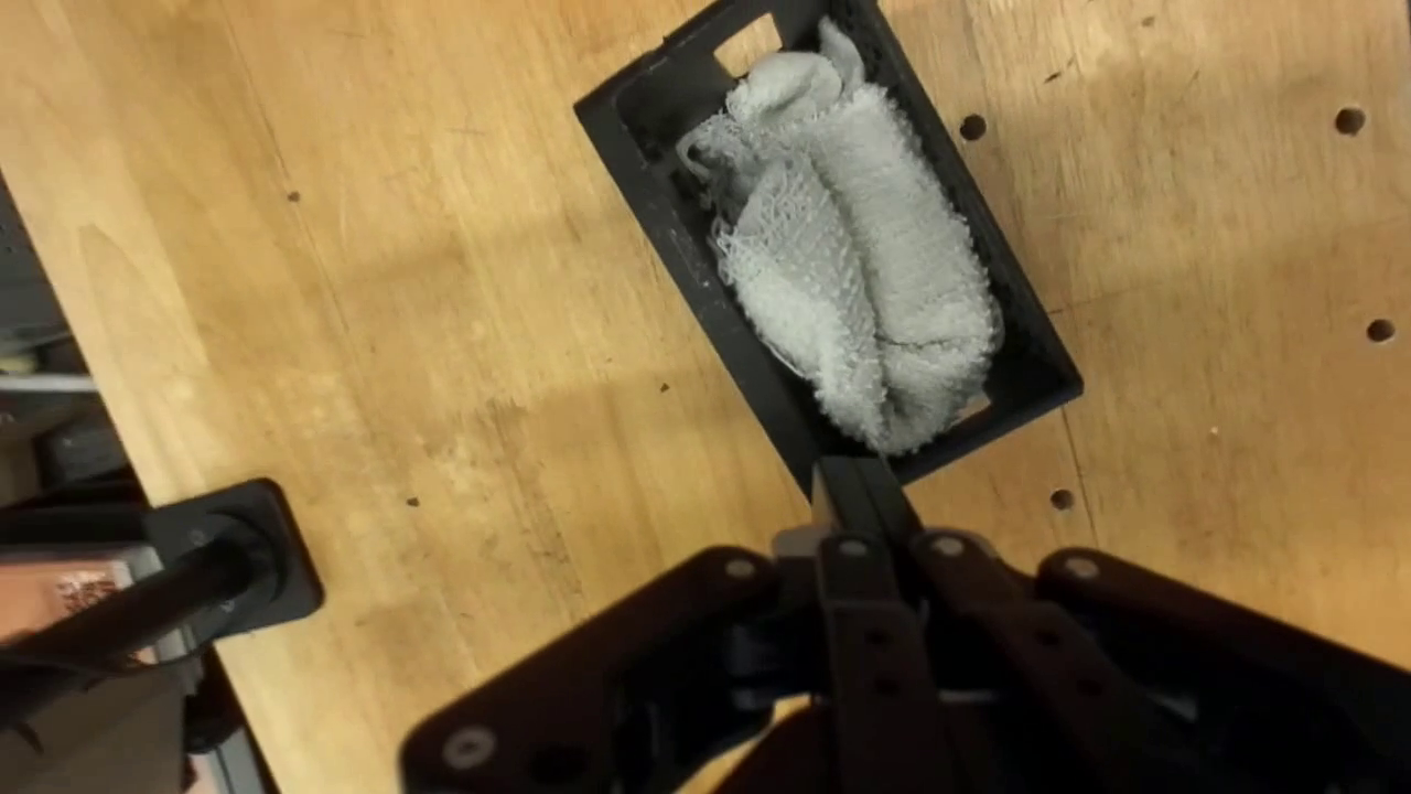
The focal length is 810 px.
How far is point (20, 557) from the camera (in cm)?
92.4
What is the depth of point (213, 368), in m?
0.409
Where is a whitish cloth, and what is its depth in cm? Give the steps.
Location: (850, 266)
Endpoints: (746, 313), (941, 188)
Size in the image = √((941 − 746)² + (313 − 188)²) = 232 px
Actual size ≈ 6.4 cm
Depth = focal length × actual size / size in the image = 810 × 6.4 / 232 = 22.3 cm
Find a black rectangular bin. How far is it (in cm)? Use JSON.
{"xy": [664, 95], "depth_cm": 23.1}
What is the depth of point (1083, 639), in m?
0.097
